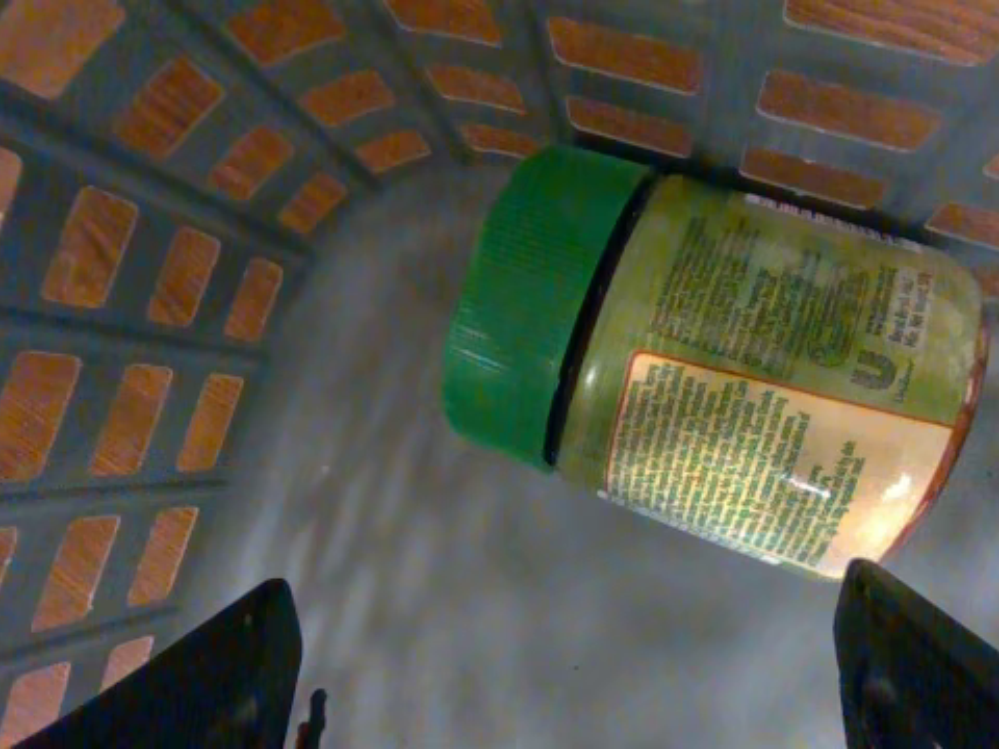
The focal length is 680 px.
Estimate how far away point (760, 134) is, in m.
0.114
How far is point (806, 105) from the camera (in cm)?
10.2
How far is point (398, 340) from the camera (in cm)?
18.6
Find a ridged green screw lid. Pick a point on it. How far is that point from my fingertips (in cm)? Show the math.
Where the fingertips would meet: at (543, 614), depth: about 9.5 cm
Ridged green screw lid: at (560, 204), depth: about 11.5 cm
Forward = object depth - fingertip depth = 11.5 - 9.5 = 2.0 cm
Right of the fingertips: about 0.3 cm
Down from the fingertips: about -6.3 cm
Total distance = sqrt(forward^2 + right^2 + down^2) = sqrt(2.0^2 + 0.3^2 + (-6.3)^2) = 6.6 cm
